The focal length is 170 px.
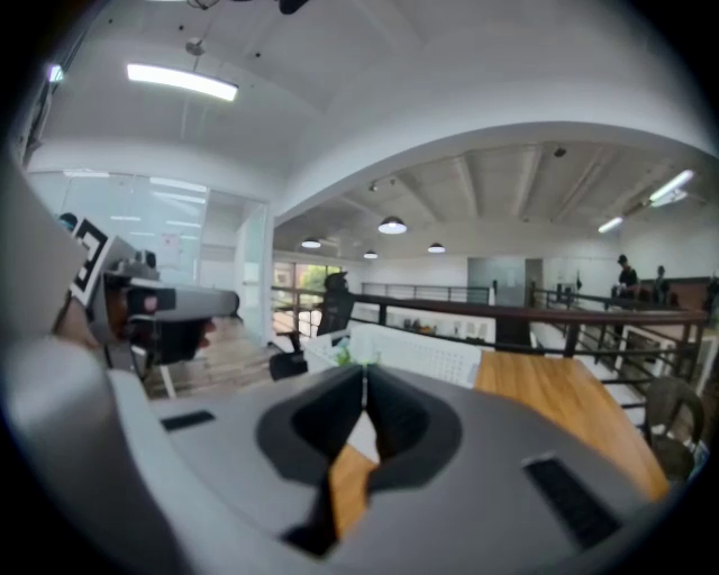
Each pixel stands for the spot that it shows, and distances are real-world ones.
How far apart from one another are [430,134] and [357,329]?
1.45 meters

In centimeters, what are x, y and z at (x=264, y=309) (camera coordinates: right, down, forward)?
(-158.6, 41.6, 247.3)

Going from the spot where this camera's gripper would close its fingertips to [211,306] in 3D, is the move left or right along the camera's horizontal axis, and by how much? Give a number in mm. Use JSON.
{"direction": "left", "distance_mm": 127}

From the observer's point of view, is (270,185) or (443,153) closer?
(443,153)

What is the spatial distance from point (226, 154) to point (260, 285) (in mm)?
2190

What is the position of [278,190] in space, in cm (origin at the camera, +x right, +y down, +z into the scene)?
(-147.5, -161.5, 252.8)

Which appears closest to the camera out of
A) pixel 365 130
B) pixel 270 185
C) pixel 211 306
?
pixel 211 306

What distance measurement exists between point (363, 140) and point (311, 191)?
87.5 centimetres

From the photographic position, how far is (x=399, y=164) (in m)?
1.28

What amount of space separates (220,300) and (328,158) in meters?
2.28

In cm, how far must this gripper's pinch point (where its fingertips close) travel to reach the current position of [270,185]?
327.3

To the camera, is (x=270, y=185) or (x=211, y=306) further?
(x=270, y=185)

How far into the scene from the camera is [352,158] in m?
1.49

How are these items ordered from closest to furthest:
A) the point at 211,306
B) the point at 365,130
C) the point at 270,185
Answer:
1. the point at 211,306
2. the point at 365,130
3. the point at 270,185

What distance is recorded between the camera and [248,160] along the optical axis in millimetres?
2074

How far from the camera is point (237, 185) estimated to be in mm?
2023

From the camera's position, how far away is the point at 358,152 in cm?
144.5

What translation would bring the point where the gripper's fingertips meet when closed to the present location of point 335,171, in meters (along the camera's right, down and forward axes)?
(-0.301, -1.291, 1.542)

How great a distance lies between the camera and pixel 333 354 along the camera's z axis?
1.427 ft

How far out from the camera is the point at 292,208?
222.5cm

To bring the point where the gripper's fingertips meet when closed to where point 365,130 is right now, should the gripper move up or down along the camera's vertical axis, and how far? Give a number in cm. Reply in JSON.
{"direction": "up", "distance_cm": 165.0}

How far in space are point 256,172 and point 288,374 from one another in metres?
2.99

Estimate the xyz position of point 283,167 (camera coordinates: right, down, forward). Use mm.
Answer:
(-1442, -2097, 2545)

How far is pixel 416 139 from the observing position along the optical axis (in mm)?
1051

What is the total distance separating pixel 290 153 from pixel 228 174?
1247 mm

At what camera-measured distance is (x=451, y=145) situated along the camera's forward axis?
3.159 ft
